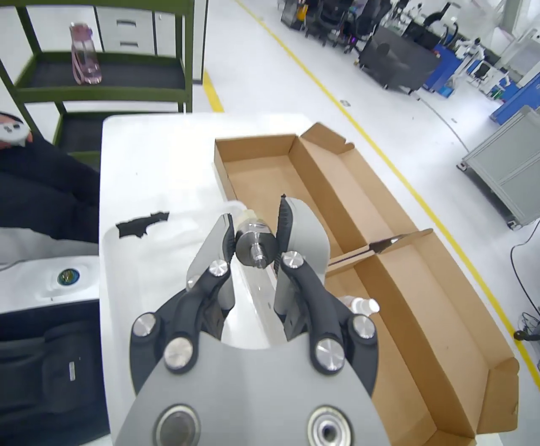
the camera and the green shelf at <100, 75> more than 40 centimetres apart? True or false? True
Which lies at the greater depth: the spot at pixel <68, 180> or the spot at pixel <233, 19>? spot at pixel <233, 19>
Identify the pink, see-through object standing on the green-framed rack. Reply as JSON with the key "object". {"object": "bottle"}
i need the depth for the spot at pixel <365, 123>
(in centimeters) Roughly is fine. 201
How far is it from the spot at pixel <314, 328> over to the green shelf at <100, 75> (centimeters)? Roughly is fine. 117
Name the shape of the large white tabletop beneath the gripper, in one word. Rectangular
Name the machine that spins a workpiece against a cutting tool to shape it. A lathe
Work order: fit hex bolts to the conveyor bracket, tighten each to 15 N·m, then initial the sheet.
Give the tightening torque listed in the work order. 15 N·m
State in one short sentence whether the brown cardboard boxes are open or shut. The cardboard boxes are open.
